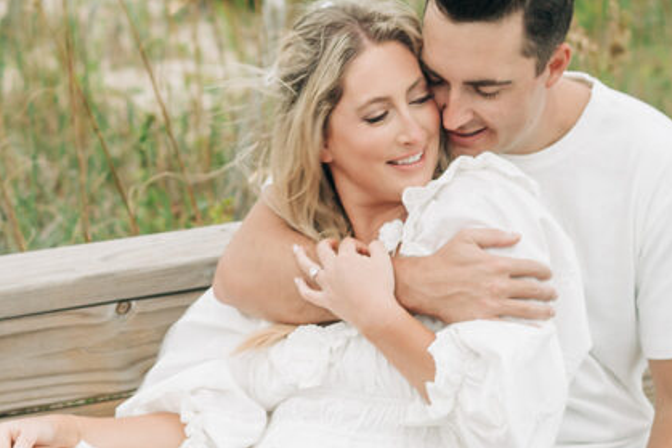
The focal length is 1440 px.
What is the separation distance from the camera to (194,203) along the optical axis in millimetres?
2726

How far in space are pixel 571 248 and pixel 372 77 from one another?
0.34 metres

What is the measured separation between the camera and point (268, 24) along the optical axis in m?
2.93

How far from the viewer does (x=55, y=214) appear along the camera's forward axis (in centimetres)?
285

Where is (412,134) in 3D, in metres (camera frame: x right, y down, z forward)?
(0.10, -0.12, 1.93)

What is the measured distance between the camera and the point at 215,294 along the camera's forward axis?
212 centimetres

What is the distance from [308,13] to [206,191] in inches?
41.0

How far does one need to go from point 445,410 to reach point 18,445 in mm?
557

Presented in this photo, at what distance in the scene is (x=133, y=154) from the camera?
3.16 m

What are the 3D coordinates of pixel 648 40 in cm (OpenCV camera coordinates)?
(91, -53, 440)

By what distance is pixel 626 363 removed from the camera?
210 centimetres

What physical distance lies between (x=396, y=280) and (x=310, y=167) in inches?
8.0

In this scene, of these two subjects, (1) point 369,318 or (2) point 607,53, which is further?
(2) point 607,53

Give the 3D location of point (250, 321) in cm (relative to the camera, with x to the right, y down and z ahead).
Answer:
(-12, 14, 209)

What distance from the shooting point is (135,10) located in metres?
4.13

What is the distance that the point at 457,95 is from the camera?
6.33ft

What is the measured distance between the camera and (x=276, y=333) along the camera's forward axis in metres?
2.02

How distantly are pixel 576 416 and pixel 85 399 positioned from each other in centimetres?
73

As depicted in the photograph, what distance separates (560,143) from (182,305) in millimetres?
616

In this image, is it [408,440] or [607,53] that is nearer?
[408,440]

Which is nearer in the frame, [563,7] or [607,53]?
[563,7]
